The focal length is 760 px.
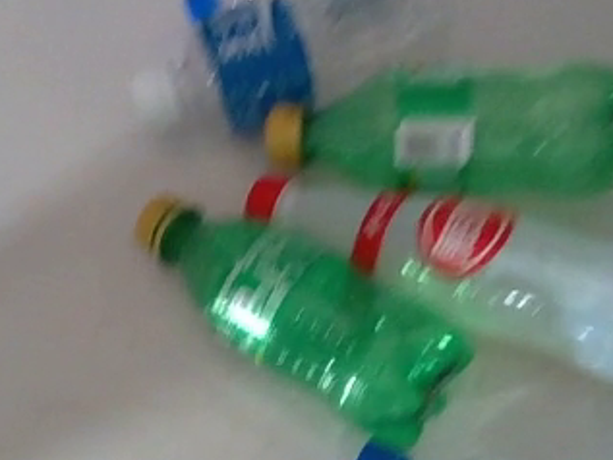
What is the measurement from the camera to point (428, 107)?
1.147 ft

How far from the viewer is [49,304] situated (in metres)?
0.38

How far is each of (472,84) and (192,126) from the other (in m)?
0.16

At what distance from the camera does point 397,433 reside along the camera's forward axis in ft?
1.00

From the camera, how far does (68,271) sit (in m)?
0.39

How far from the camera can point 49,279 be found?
1.276ft

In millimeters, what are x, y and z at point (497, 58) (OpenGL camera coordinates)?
(101, 91, -434)

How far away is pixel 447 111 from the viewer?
34.9cm

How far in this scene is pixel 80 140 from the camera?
17.02 inches

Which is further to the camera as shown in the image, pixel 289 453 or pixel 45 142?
pixel 45 142

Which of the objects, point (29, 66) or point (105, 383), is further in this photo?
point (29, 66)

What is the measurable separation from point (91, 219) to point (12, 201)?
0.169 ft

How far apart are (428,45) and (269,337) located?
212 mm

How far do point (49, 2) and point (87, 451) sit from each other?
0.987ft

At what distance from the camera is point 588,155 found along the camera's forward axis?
0.35 metres

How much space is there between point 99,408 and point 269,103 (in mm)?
172

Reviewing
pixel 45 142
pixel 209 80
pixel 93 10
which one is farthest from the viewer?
pixel 93 10

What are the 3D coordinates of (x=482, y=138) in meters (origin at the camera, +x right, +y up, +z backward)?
(0.075, 0.039, -0.348)

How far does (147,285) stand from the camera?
0.38 metres

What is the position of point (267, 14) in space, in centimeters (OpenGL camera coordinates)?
(-2.0, 10.5, -38.0)

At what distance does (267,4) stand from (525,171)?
0.480 feet

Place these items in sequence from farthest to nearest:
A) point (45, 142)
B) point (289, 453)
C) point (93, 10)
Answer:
point (93, 10), point (45, 142), point (289, 453)

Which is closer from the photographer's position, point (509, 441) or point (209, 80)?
point (509, 441)
